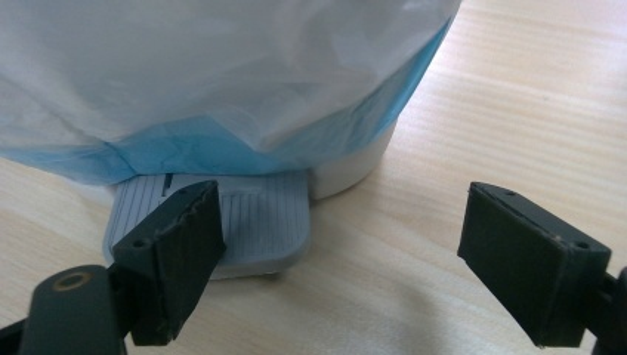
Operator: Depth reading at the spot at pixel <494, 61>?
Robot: 21.5 cm.
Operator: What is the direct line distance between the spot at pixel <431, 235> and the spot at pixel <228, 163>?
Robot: 9.0 cm.
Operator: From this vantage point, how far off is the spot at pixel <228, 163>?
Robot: 10.1 cm.
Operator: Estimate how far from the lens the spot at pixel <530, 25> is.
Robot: 24.5 cm.
